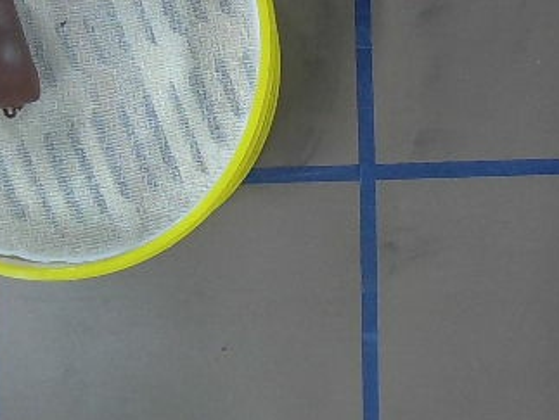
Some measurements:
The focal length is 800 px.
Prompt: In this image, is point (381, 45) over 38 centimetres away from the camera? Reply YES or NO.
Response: YES.

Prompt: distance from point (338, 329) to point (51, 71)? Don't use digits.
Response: Twenty-three centimetres.

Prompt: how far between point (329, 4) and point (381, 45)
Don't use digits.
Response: Four centimetres.

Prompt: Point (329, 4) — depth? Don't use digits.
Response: Forty-eight centimetres.

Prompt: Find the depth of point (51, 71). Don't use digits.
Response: Forty-one centimetres.

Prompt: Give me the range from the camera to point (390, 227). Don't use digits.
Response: Fifty centimetres.

